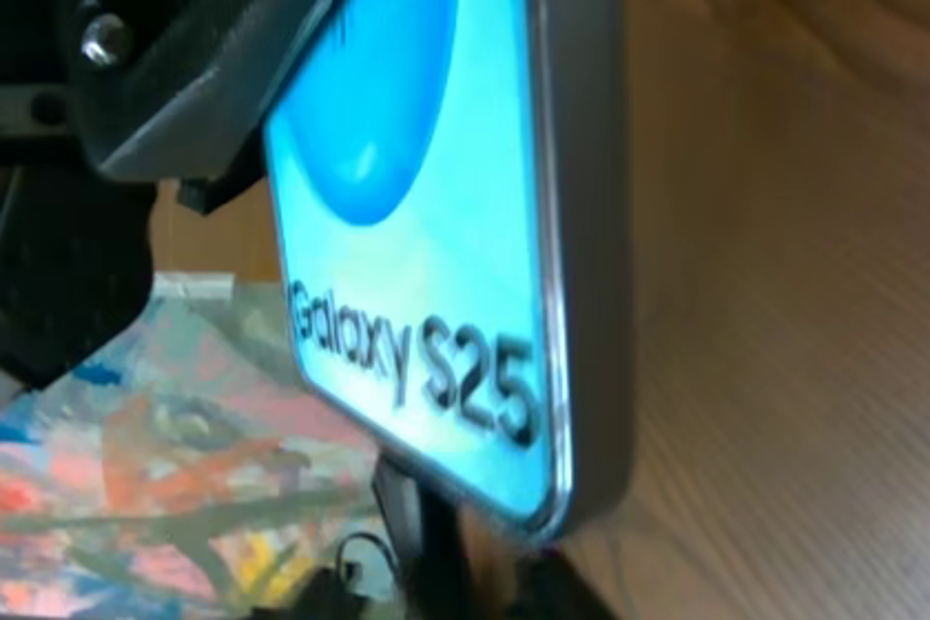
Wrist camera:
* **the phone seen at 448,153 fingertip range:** 6cm
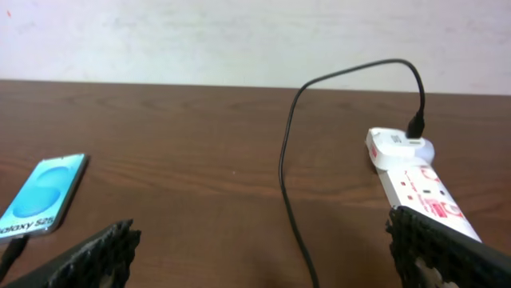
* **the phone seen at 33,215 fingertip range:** 34cm
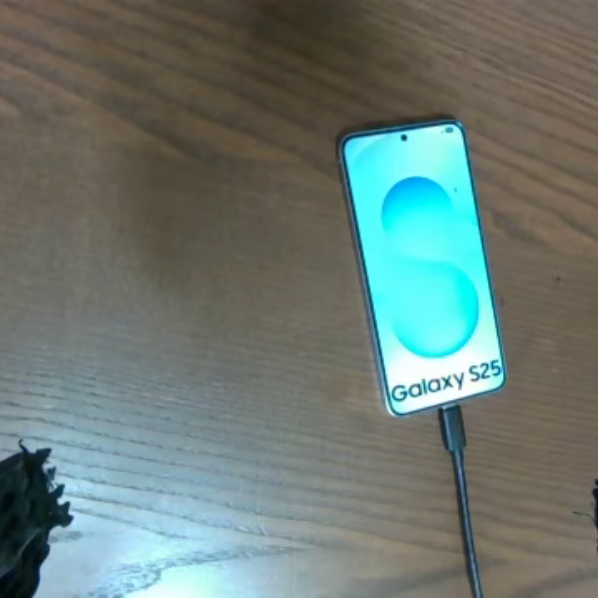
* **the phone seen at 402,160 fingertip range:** 21cm
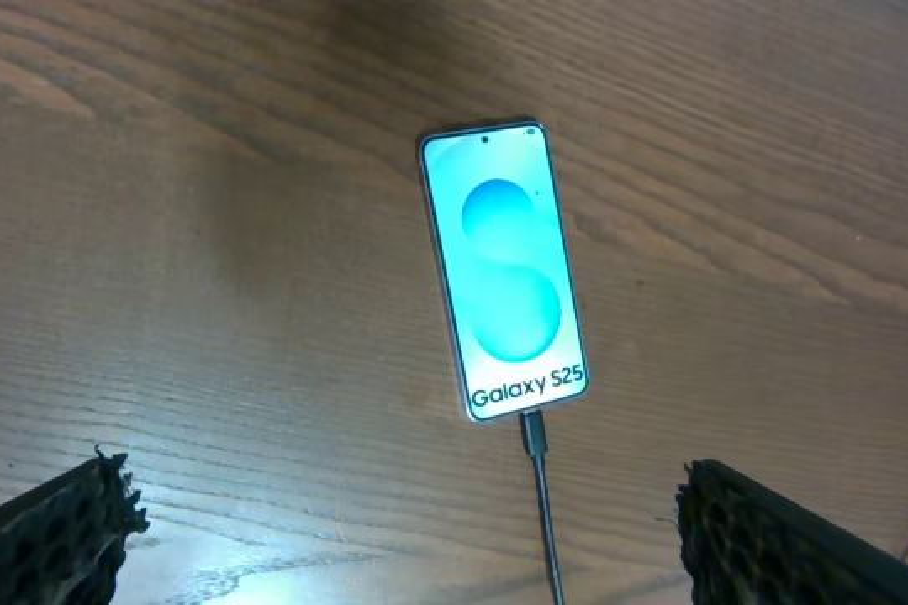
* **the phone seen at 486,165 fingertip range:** 21cm
